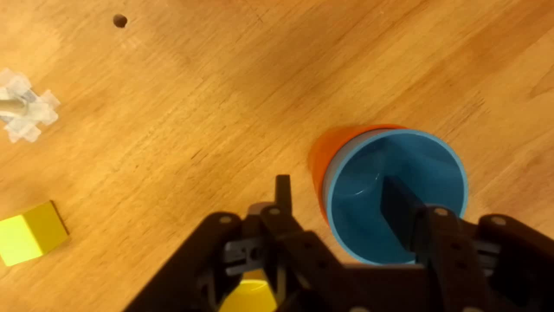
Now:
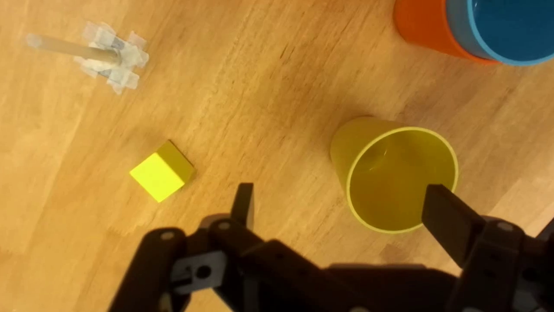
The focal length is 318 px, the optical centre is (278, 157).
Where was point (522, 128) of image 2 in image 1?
hidden
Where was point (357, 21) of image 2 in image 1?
[274, 149]
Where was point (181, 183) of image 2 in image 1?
[40, 252]
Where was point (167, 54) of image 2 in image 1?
[77, 121]
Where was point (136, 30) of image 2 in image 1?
[53, 91]
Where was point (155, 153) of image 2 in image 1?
[20, 215]
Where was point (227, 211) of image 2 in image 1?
[91, 290]
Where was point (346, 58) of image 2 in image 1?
[255, 178]
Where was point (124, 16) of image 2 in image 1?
[46, 74]
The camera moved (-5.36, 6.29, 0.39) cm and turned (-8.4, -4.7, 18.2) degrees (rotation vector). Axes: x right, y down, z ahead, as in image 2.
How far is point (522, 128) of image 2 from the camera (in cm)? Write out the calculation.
In image 1: hidden, so can't triangulate
Depth by eye ≈ 30.1 cm
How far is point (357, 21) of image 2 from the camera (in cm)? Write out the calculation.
In image 1: (274, 149)
Lens distortion: small
Without the rotation = (274, 149) rotated by (8.4, 4.7, -18.2) degrees = (290, 100)
Parallax in y = 100 - 21 = 79 px
Pixels from centre = 100 - 157 = -57 px
Depth = (focal length · move down - pixels from centre · move ahead) / parallax = (318 · 6.29 - (-57) · 0.39) / 79 = (2000.22 - (-22.23)) / 79 = 2022.45 / 79 = 25.6 cm
